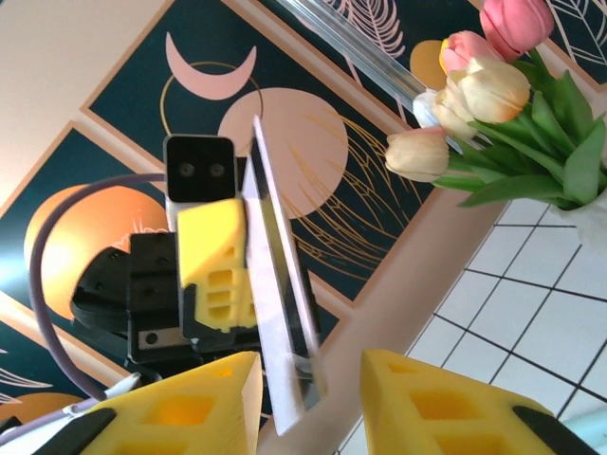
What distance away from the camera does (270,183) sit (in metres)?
0.115

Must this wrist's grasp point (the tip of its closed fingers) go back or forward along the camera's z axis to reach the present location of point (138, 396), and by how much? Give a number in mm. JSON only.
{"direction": "back", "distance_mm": 25}

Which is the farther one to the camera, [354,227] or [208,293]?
[354,227]

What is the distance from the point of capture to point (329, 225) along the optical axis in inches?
28.83

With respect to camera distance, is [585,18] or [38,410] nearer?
[585,18]

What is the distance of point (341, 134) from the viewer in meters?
0.731

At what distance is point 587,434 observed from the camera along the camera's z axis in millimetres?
334

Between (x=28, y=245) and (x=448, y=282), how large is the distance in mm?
762

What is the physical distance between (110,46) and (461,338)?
2.539ft

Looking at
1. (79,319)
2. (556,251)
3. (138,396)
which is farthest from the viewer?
(556,251)

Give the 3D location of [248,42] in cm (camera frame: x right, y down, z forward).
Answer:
(-10.1, -35.4, 69.5)

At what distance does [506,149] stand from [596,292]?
0.277 meters

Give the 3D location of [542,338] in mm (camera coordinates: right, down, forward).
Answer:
(290, 130, 451)

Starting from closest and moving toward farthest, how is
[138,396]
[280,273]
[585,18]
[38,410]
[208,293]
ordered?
[138,396], [280,273], [208,293], [585,18], [38,410]

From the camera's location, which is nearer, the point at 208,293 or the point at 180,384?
the point at 180,384

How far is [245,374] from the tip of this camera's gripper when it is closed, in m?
0.023

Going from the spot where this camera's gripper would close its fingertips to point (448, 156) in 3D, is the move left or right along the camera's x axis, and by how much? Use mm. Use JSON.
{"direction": "right", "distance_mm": 101}

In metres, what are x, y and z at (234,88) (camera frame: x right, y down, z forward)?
(-0.128, -0.266, 0.696)

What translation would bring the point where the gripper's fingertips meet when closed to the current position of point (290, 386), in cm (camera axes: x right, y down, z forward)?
(-0.6, 1.1, 1.6)

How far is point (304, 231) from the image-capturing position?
2.383 feet

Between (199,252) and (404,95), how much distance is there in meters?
0.683

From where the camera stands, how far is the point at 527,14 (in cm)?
22.8

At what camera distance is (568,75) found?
22.8 centimetres

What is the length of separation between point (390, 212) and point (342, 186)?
10.9cm

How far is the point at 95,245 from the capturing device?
663 mm

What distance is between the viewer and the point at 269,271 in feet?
0.401

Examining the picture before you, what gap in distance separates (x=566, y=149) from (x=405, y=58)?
0.508 meters
